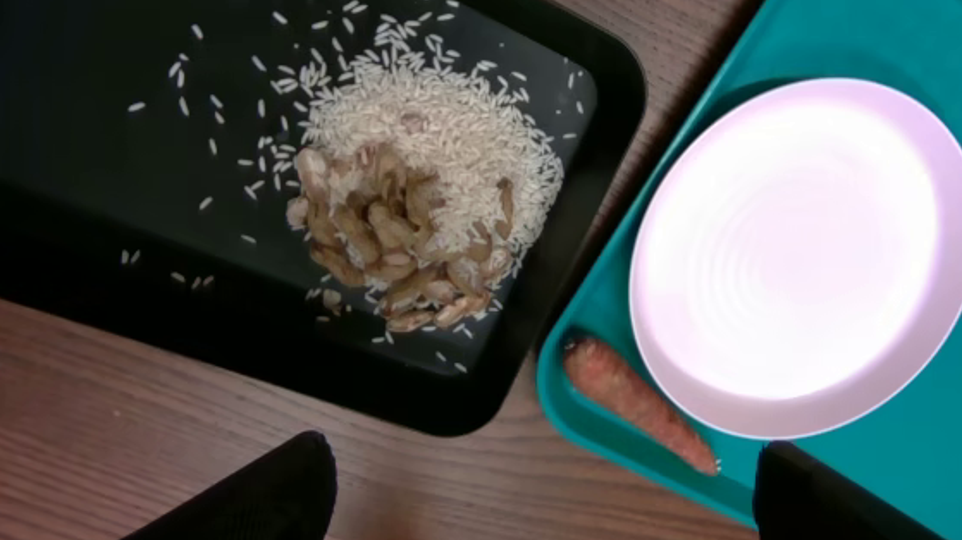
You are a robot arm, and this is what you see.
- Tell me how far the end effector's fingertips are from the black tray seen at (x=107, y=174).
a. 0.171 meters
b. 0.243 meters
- b
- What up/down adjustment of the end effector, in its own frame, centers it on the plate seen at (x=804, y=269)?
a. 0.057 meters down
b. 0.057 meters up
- a
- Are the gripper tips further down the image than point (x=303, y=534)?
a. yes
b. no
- b
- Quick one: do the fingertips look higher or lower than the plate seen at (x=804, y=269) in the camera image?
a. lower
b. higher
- a
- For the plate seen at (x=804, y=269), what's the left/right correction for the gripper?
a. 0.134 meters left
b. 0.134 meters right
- b
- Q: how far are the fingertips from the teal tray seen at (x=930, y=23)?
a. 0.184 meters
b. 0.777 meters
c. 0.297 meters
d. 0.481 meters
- c
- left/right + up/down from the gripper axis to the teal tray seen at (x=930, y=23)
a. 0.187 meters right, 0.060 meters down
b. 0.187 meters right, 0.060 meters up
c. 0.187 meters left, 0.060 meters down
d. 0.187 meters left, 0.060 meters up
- b
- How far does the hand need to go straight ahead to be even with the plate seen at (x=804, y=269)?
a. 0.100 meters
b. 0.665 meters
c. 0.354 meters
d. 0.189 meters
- d
